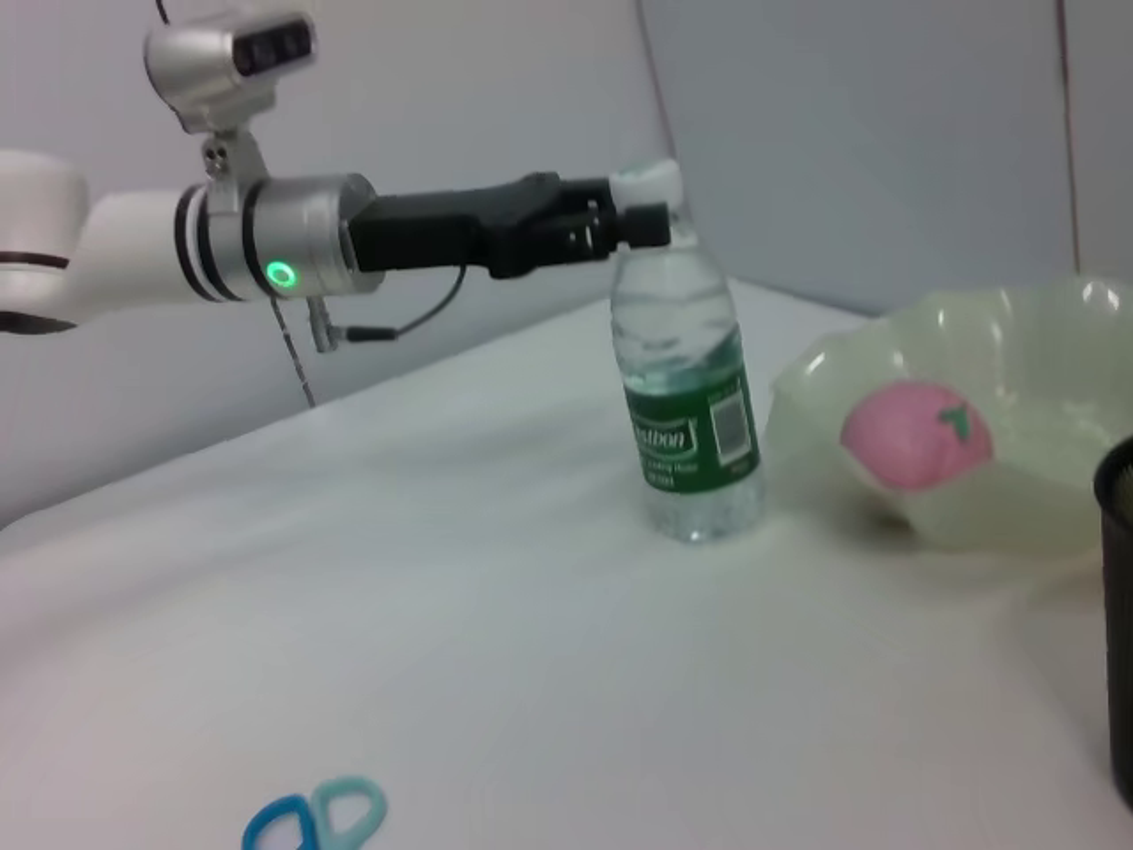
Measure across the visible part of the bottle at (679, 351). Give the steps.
True span ≈ 18.3 cm
Edge pixels: (643, 169), (716, 537)
Span in the image = sqrt((716 - 643)^2 + (537 - 169)^2) = 375 px
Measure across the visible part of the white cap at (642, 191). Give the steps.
True span ≈ 3.1 cm
Edge pixels: (613, 199), (681, 182)
Span in the image = sqrt((681 - 613)^2 + (199 - 182)^2) = 70 px
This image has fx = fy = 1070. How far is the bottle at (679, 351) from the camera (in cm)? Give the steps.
Distance from the camera = focal length * true span / span in the image = 1070 * 18.3 / 375 = 52.2 cm
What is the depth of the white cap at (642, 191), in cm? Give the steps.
Distance from the camera = focal length * true span / span in the image = 1070 * 3.1 / 70 = 47.4 cm
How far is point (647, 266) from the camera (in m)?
0.491
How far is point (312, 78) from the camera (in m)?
0.818
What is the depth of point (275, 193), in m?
0.509
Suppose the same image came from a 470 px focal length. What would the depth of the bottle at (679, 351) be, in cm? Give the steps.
Distance from the camera = focal length * true span / span in the image = 470 * 18.3 / 375 = 22.9 cm
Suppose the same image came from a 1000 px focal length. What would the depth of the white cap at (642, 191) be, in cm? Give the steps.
Distance from the camera = focal length * true span / span in the image = 1000 * 3.1 / 70 = 44.3 cm
